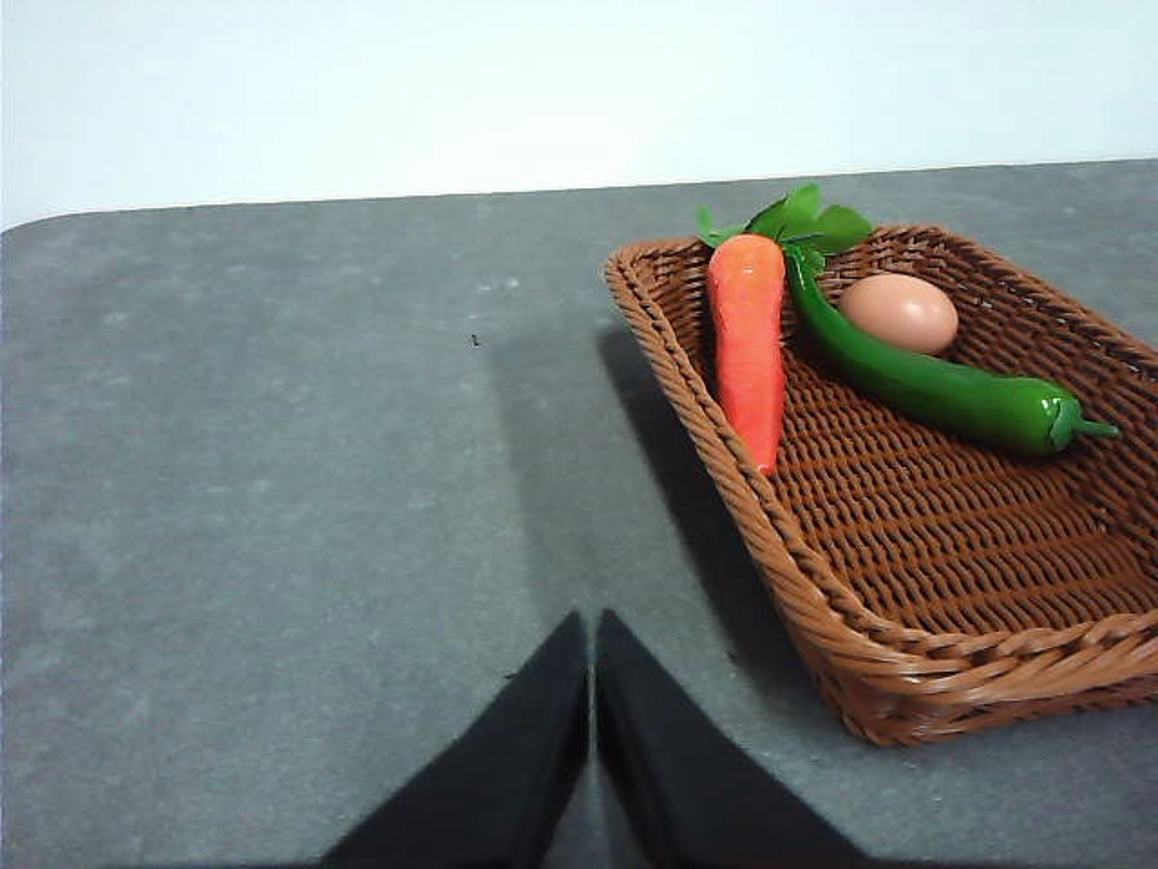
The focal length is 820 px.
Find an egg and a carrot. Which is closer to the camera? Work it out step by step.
Egg: pixel (900, 314), depth: about 40.2 cm
Carrot: pixel (751, 346), depth: about 36.2 cm
Compare the depths: 36.2 < 40.2
Closer: carrot
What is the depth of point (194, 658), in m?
0.28
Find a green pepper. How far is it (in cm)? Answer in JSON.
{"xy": [941, 388], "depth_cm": 35.8}
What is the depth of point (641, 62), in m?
0.68
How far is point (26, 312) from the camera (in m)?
0.51
